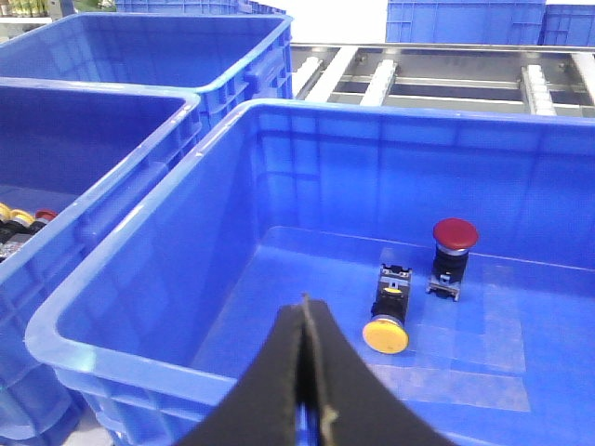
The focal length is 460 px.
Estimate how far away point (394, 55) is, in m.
1.055
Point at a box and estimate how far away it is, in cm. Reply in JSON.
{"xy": [300, 195], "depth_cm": 51.4}
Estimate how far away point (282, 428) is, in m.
0.065
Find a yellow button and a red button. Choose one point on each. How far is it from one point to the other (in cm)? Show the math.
Yellow button: at (385, 334), depth ≈ 39.6 cm
Red button: at (453, 232), depth ≈ 41.2 cm
Gap across the image ≈ 10.8 cm
Depth gap = 41.2 − 39.6 = 1.6 cm
Total distance = √(gap across the image² + depth gap²) = √(10.8² + 1.6²) = 10.9 cm
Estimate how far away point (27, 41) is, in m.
0.734
